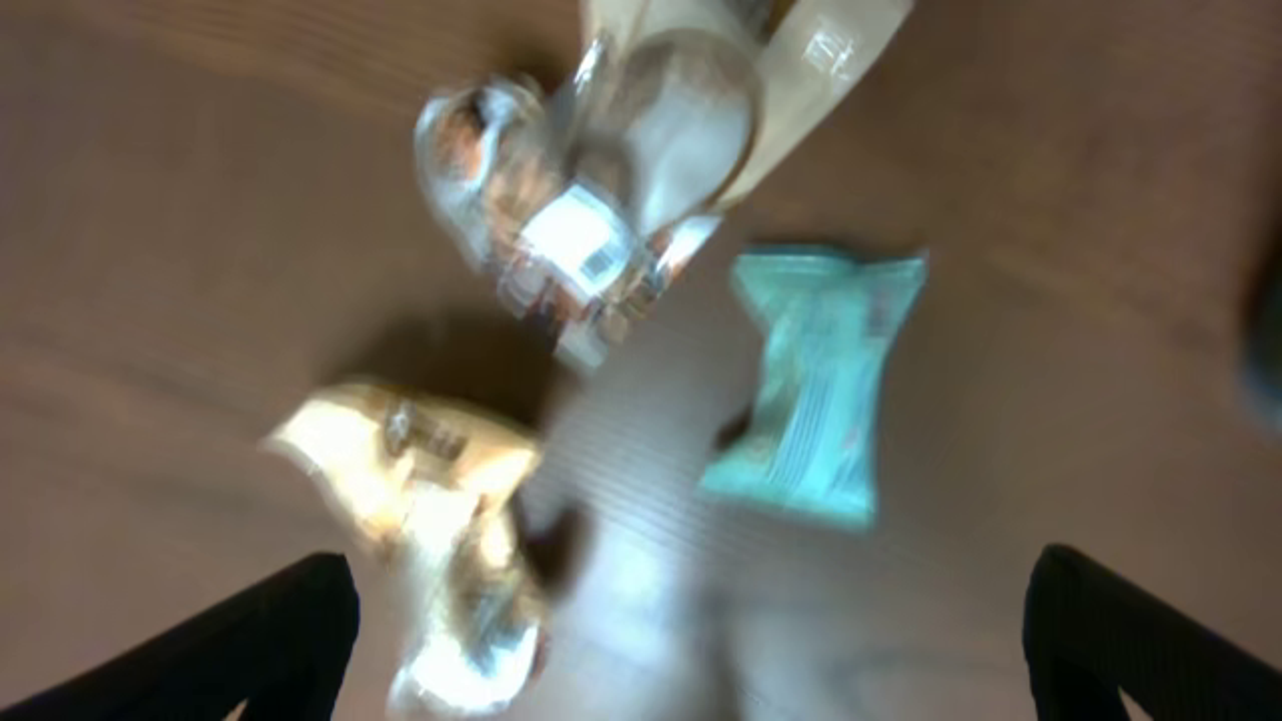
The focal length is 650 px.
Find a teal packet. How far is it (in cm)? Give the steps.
Pixel: (826, 301)
Edge pixels: (780, 510), (833, 253)
Span in the image = sqrt((833 - 780)^2 + (510 - 253)^2) = 262 px
Actual span: about 12.5 cm
Depth = focal length * actual span / span in the image = 650 * 12.5 / 262 = 31.0 cm
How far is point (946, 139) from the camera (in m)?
0.308
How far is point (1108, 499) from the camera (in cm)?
31.9
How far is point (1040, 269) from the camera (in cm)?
31.0
